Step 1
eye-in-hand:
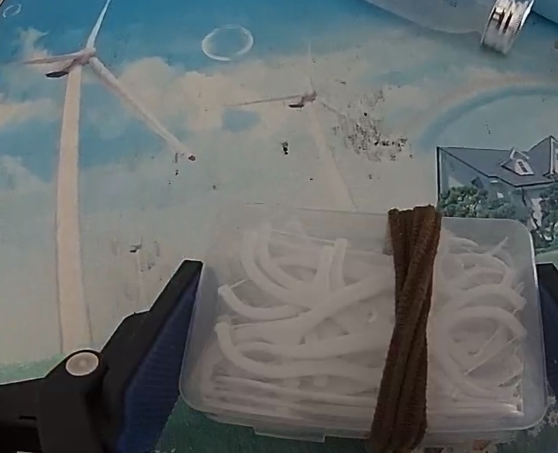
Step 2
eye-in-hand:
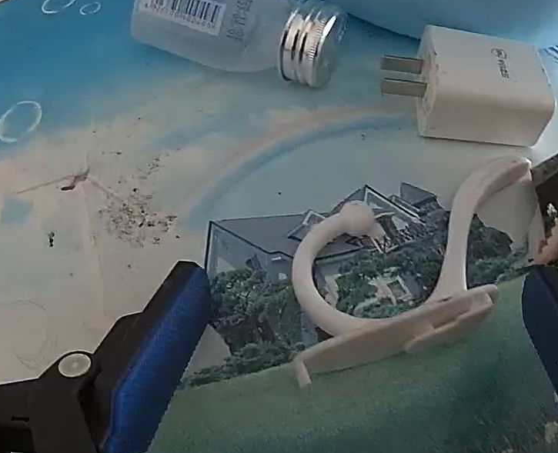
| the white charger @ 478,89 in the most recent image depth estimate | 135 millimeters |
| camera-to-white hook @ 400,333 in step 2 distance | 112 millimeters |
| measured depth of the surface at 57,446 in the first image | 62 millimeters |
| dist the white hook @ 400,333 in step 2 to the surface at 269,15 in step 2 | 107 millimeters |
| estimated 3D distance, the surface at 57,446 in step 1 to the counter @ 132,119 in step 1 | 119 millimeters |
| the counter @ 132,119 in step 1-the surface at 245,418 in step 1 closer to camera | the surface at 245,418 in step 1 |
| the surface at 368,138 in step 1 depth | 154 millimeters |
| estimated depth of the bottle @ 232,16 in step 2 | 148 millimeters |
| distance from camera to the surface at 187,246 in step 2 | 136 millimeters |
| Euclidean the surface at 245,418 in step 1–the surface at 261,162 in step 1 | 81 millimeters |
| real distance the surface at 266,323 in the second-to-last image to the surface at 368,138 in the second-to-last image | 78 millimeters |
